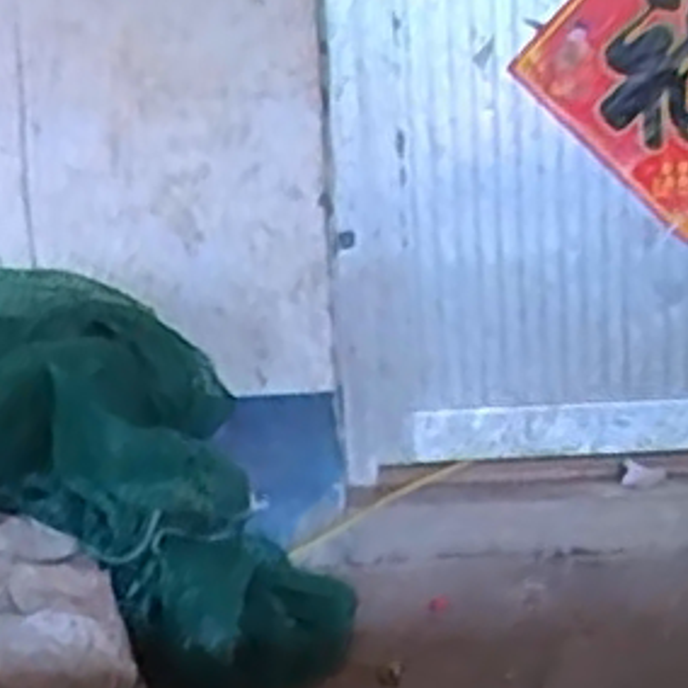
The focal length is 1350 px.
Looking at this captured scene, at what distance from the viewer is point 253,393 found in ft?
5.961

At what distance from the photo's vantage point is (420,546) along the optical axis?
69.54 inches

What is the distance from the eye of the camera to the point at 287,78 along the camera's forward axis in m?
1.725

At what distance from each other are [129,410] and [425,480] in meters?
0.486

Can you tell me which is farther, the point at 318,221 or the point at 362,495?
the point at 362,495

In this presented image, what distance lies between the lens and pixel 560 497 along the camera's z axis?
1.802m

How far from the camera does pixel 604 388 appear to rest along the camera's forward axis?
72.22 inches

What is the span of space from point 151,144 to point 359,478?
0.546 meters

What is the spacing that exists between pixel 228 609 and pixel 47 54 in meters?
0.730

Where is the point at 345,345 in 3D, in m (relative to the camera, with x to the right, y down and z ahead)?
(0.002, 0.002, 1.882)

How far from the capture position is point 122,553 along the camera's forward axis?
5.206ft

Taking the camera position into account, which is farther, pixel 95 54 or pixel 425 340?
pixel 425 340

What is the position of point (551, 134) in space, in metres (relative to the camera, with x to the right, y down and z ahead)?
(0.272, -0.274, 1.803)

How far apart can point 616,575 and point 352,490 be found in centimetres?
39.7

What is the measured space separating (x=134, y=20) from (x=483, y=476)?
75.4 cm

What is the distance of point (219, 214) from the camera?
1719 millimetres

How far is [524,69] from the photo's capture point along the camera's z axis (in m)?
1.768

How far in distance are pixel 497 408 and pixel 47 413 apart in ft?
2.110

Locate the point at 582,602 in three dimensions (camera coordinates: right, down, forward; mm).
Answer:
(301, 326, 1695)

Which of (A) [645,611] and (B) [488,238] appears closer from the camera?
(A) [645,611]

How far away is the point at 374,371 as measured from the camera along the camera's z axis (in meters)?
1.911
